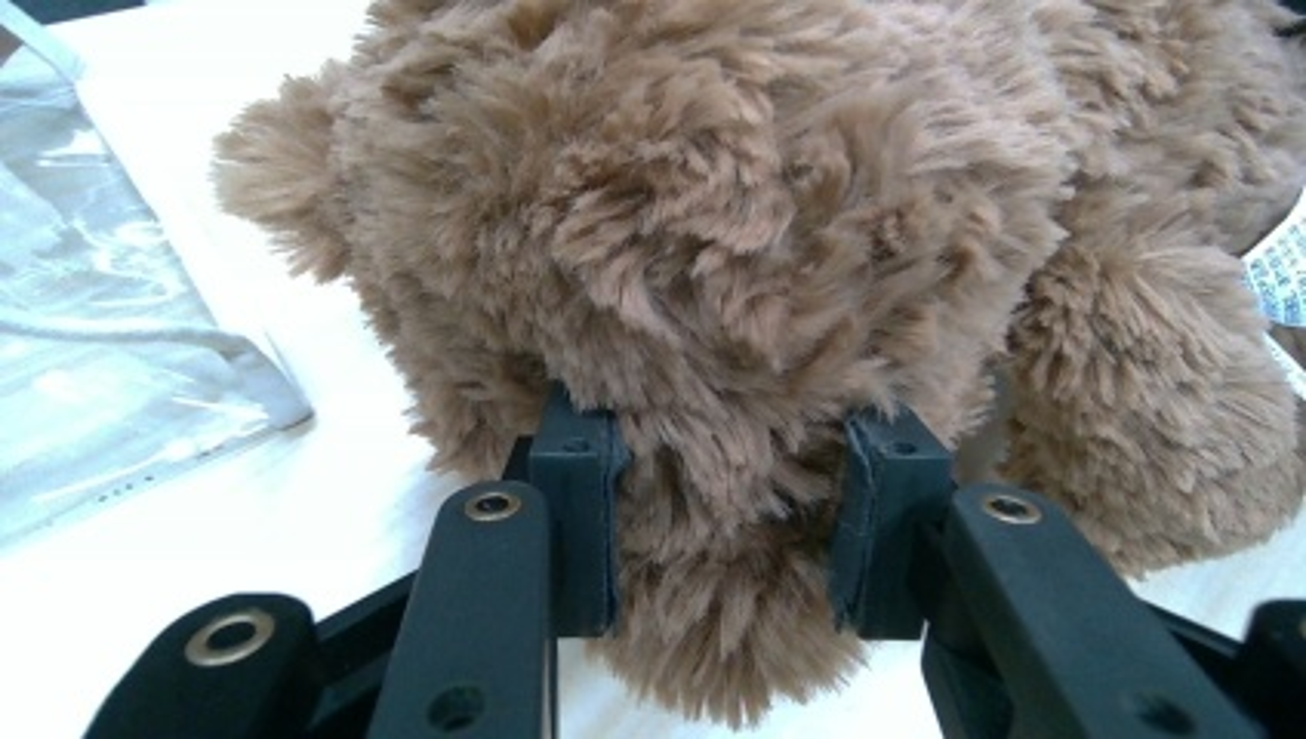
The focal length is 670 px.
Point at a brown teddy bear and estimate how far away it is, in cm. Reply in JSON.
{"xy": [740, 232], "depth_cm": 7.6}
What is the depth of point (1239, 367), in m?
0.108
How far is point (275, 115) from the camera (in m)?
0.112
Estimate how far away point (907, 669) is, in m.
0.185
